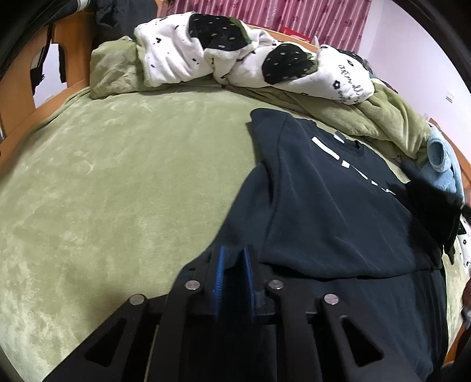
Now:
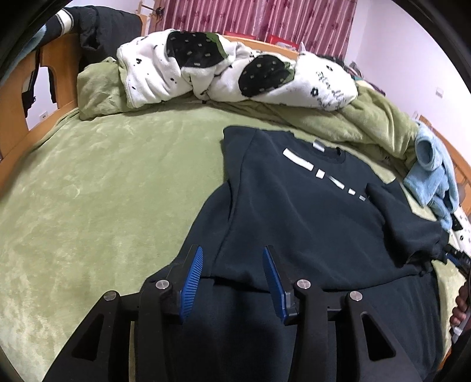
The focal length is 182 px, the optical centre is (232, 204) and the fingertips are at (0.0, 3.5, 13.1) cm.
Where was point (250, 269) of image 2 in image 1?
[297, 255]
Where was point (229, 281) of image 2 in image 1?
[279, 267]
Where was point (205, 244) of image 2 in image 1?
[249, 227]
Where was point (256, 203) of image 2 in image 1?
[296, 185]
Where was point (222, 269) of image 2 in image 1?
[272, 254]
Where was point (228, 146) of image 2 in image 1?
[258, 128]
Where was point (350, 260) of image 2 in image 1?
[379, 249]
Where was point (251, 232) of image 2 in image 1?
[293, 215]
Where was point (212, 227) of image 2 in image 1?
[254, 208]
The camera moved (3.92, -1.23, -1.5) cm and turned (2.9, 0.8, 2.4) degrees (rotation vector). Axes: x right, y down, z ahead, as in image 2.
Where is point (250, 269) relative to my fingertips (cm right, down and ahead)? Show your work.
In image 1: (297, 255)
Lens distortion: too large to triangulate
Depth by eye ≈ 15.3 cm
Right of the camera ≈ 1.6 cm
Down from the camera ≈ 5.8 cm
From the fingertips = (right, down, depth) − fingertips = (1.6, 5.8, 15.3) − (0.0, 3.5, 13.1) = (1.6, 2.3, 2.2) cm
Between the fingers? no
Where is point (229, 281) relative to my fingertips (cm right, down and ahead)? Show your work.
In image 1: (279, 267)
Lens distortion: small
Without the rotation = (279, 267) rotated by (-2.9, -0.8, -2.4) degrees = (280, 275)
Disparity in x = 280 − 229 = 51 px
Pixels from centre = 280 − 232 = 48 px
Depth = (focal length × move right − pixels from centre × move ahead) ÷ disparity = (182 × 3.92 − 48 × (-1.5)) ÷ 51 = (713.44 − (-72)) ÷ 51 = 785.44 ÷ 51 = 15.4 cm
Right of the camera ≈ -0.3 cm
Down from the camera ≈ 7.0 cm
From the fingertips = (right, down, depth) − fingertips = (-0.3, 7.0, 15.4) − (0.0, 3.5, 13.1) = (-0.3, 3.5, 2.3) cm
Between the fingers? no
